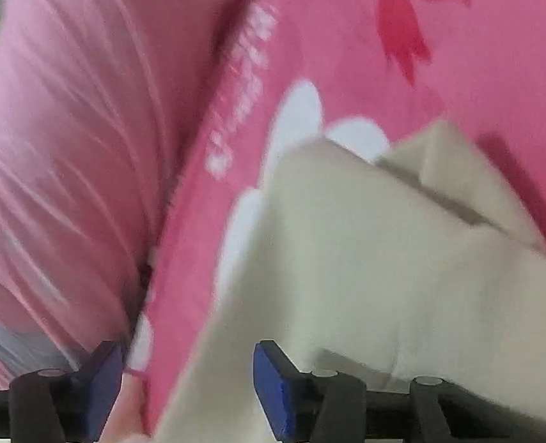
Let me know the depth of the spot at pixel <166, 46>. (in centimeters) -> 49.9
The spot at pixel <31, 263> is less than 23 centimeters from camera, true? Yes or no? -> No.
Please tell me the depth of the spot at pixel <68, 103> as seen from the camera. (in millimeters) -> 485
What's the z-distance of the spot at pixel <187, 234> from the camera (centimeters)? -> 53.3
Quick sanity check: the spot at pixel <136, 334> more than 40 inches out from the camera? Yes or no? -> No.
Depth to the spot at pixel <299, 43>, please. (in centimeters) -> 36.4
